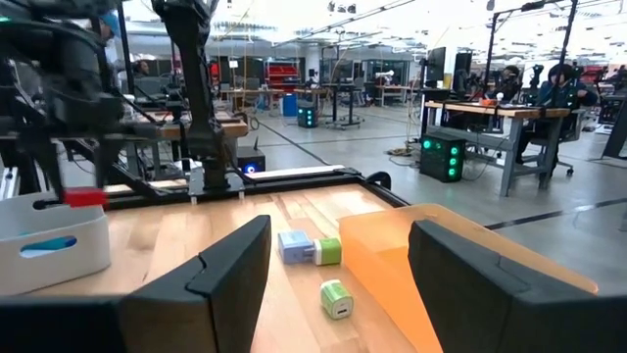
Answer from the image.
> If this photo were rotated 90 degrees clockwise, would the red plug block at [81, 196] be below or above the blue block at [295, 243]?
above
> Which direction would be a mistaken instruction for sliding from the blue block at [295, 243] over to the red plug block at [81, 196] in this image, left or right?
right
